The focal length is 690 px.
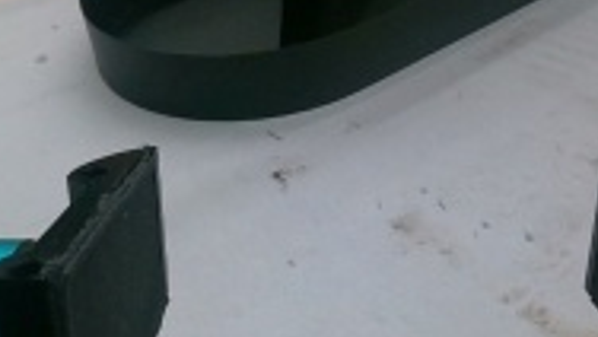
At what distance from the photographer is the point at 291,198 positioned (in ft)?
0.780

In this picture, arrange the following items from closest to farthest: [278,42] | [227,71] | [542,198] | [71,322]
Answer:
[71,322] < [542,198] < [227,71] < [278,42]

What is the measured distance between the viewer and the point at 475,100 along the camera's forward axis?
0.276 metres

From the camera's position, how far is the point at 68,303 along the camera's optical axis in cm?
7.4

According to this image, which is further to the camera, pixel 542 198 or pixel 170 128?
pixel 170 128

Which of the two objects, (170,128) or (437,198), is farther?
(170,128)

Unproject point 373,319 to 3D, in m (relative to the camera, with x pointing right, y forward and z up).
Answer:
(0.021, 0.193, -0.043)

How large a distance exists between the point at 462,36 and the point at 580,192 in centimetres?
11.2

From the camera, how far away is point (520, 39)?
12.26 inches

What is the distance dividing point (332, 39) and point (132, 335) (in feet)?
0.630

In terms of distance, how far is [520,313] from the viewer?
0.190m

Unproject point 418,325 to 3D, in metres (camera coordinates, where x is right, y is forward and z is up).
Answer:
(0.033, 0.189, -0.044)

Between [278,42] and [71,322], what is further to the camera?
[278,42]

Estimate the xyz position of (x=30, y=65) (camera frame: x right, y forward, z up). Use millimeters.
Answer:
(-128, 332, 49)

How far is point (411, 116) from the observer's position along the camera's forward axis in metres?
0.271

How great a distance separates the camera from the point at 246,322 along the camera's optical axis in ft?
0.643

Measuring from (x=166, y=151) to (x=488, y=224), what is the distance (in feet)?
0.403

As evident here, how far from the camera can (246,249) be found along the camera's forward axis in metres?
0.219

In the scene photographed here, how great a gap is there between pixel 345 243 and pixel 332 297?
23 mm

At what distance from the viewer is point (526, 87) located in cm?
28.1

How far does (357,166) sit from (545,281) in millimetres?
79

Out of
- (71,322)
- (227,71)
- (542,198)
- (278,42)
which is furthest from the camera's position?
(278,42)
